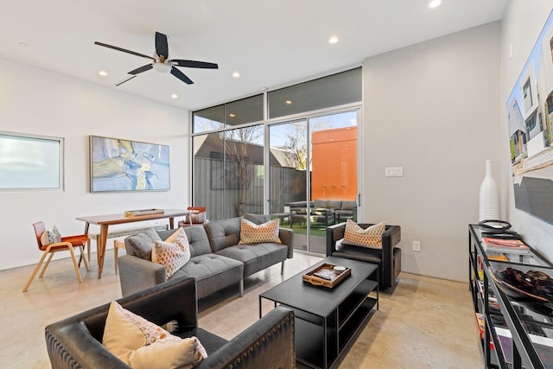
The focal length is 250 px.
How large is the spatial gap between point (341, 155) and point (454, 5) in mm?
2304

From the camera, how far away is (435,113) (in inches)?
132

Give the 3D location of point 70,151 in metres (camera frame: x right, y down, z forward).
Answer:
(-3.71, -0.59, 4.48)

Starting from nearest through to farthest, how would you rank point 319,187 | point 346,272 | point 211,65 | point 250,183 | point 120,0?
point 346,272 < point 120,0 < point 211,65 < point 319,187 < point 250,183

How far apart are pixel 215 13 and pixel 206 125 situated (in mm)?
3680

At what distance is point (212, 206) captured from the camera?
6344 mm

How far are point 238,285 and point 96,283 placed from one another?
1.88 metres

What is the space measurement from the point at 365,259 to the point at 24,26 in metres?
5.00

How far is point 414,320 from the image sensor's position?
2.33m

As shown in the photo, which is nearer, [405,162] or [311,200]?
[405,162]

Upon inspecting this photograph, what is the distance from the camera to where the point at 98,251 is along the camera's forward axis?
3506 millimetres

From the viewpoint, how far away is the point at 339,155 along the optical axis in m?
4.34

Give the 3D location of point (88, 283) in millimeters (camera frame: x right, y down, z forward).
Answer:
(-2453, 1297, 3242)

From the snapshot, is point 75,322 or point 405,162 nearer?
point 75,322

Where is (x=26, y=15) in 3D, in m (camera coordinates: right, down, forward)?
(-2.87, -1.94, 2.85)

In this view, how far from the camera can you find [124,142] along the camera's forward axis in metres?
5.16

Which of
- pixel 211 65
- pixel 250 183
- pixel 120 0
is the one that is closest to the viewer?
pixel 120 0

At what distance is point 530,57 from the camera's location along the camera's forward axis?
1.65 meters

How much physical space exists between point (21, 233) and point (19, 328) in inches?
97.1

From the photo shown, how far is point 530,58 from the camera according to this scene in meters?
1.62

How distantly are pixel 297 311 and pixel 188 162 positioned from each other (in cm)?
550

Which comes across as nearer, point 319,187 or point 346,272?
point 346,272

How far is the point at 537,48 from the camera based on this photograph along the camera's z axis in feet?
4.87
